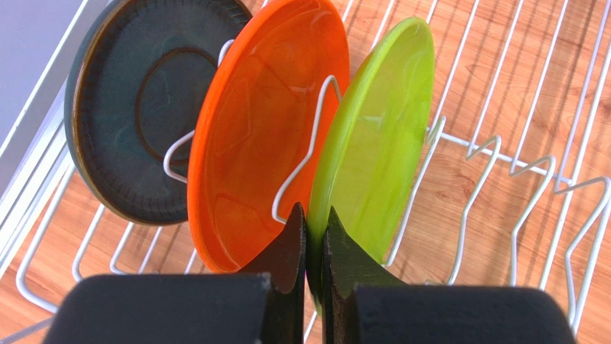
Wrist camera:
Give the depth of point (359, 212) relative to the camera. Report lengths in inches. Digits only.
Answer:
7.3
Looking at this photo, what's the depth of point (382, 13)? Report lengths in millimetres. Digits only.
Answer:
277
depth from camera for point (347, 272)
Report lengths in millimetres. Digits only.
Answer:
77
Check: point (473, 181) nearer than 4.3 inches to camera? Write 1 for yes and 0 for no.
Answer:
0
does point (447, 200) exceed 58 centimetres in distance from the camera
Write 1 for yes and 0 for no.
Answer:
0
